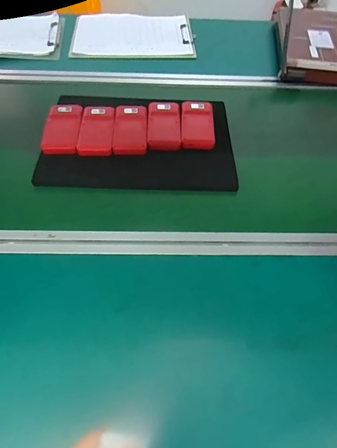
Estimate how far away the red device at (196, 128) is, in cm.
61.4
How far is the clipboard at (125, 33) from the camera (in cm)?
82.3
